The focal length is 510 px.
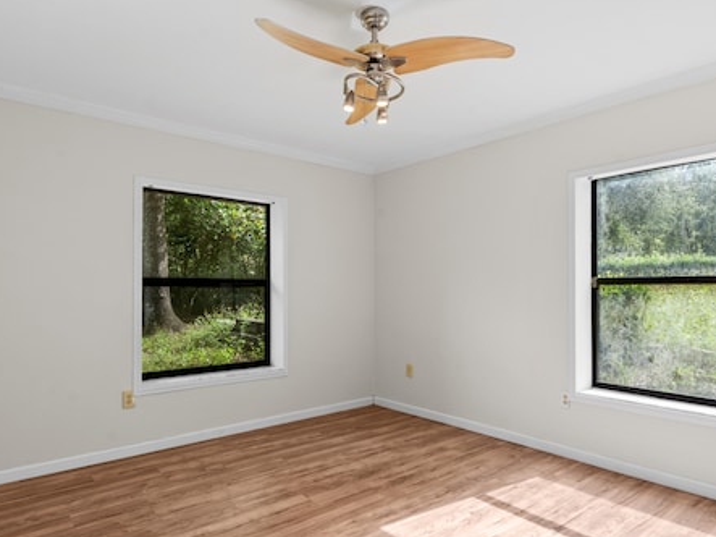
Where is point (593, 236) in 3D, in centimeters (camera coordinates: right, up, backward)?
(165, 22, -361)

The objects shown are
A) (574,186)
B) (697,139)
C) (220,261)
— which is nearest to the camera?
(697,139)

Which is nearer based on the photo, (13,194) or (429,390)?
(13,194)

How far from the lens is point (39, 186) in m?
3.24

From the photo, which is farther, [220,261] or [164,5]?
[220,261]

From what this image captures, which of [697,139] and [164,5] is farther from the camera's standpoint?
[697,139]

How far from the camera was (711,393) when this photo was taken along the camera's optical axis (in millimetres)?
3040

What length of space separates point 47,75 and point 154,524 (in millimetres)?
2562

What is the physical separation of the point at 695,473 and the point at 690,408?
36 centimetres

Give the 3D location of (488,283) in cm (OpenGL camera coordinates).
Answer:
(104, -13, -408)

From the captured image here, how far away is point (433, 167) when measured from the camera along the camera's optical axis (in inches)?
179

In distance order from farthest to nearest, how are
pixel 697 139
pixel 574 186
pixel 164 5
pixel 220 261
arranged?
pixel 220 261 > pixel 574 186 > pixel 697 139 > pixel 164 5

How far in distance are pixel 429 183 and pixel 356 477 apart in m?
2.59

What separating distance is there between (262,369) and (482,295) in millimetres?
1962

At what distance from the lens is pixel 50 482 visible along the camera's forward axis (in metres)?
3.07

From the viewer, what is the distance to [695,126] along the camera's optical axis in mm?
2994

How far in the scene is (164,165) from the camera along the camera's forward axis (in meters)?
3.80

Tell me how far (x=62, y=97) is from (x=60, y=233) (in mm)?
870

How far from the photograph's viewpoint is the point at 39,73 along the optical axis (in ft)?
9.64

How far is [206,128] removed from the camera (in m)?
3.94

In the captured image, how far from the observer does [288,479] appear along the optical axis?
3.13m

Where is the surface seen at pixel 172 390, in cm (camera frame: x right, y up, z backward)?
(-138, -91, -376)

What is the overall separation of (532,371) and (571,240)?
99 centimetres
